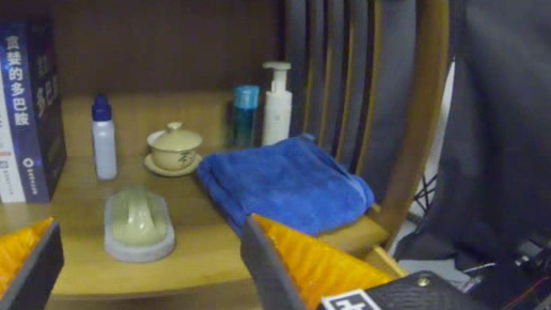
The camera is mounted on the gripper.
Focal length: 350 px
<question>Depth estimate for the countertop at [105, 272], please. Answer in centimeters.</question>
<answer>30.2 cm</answer>
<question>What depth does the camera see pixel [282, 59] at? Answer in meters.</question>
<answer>0.615 m</answer>
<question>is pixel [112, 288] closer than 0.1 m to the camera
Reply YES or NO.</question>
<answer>NO</answer>
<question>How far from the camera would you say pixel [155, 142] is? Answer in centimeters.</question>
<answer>48.6 cm</answer>
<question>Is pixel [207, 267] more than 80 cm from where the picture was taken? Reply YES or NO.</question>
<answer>NO</answer>
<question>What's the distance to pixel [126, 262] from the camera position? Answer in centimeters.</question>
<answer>32.3 cm</answer>
